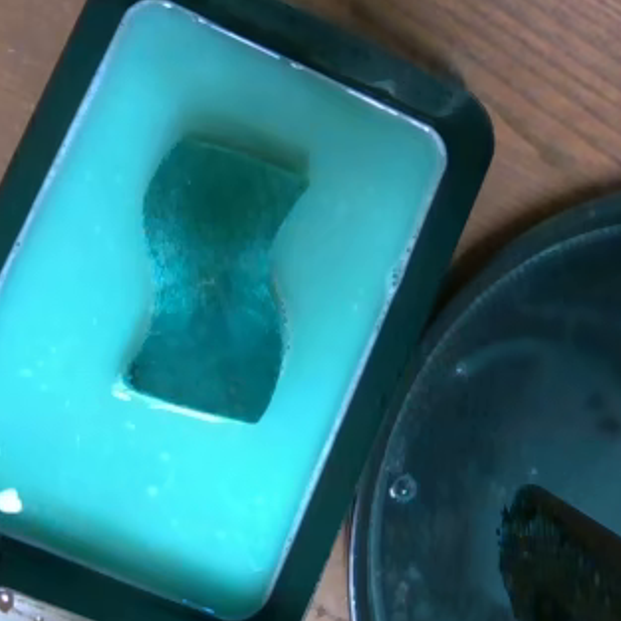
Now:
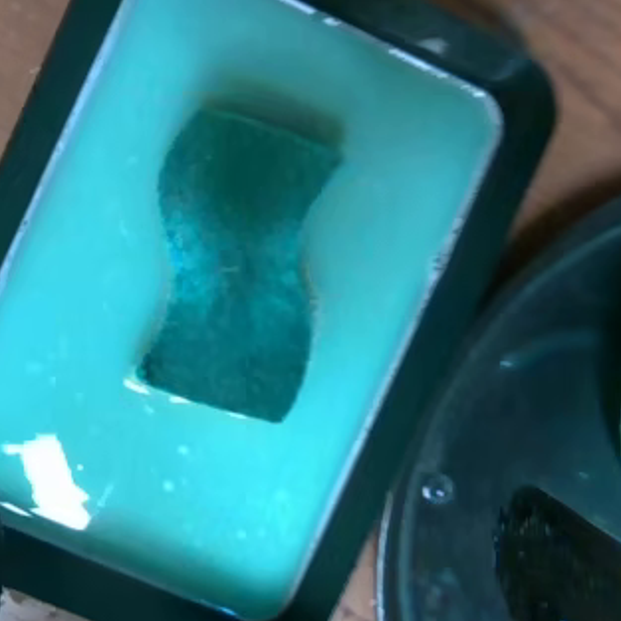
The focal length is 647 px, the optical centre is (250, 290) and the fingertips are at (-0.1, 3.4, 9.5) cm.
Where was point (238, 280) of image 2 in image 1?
[215, 292]
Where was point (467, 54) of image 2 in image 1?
[414, 94]
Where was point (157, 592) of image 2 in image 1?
[141, 593]
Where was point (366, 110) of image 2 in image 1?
[327, 141]
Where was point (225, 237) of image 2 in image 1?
[203, 253]
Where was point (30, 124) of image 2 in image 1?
[27, 152]
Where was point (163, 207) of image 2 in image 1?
[147, 227]
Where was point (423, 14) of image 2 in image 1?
[375, 60]
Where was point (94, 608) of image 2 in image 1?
[85, 606]
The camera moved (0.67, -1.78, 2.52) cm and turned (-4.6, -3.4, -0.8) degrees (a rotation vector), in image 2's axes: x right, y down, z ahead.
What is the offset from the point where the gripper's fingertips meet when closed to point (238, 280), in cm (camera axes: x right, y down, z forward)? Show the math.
In image 1: (215, 292)
Lens distortion: small
Without the rotation = (215, 292) rotated by (4.6, 3.4, 0.8) degrees = (254, 240)
Parallax in y = 240 - 280 = -40 px
Pixels from centre = 240 - 290 = -50 px
Depth = (focal length * move down - pixels from centre * move ahead) / parallax = (647 * (-1.78) - (-50) * 2.52) / (-40) = (-1151.66 - (-126)) / (-40) = -1025.66 / (-40) = 25.6 cm
Right of the camera = (x - centre x) * depth / focal length = (238 - 250) * 25.6 / 647 = -0.5 cm
Down from the camera = (y - centre y) * depth / focal length = (280 - 290) * 25.6 / 647 = -0.4 cm
Offset = (right, down, depth) - fingertips = (-0.5, -0.4, 25.6) - (-0.1, 3.4, 9.5) = (-0.4, -3.8, 16.1) cm
Would closing now pinch that exact spot? no
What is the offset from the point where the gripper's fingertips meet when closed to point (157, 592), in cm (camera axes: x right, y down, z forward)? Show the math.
In image 1: (141, 593)
Lens distortion: small
Without the rotation = (141, 593) rotated by (4.6, 3.4, 0.8) degrees = (179, 528)
Parallax in y = 528 - 592 = -64 px
Pixels from centre = 528 - 290 = 238 px
Depth = (focal length * move down - pixels from centre * move ahead) / parallax = (647 * (-1.78) - 238 * 2.52) / (-64) = (-1151.66 - 599.76) / (-64) = -1751.42 / (-64) = 27.4 cm
Right of the camera = (x - centre x) * depth / focal length = (157 - 250) * 27.4 / 647 = -3.9 cm
Down from the camera = (y - centre y) * depth / focal length = (592 - 290) * 27.4 / 647 = 12.8 cm
Offset = (right, down, depth) - fingertips = (-3.9, 12.8, 27.4) - (-0.1, 3.4, 9.5) = (-3.8, 9.4, 17.9) cm
Would closing now pinch that exact spot? no
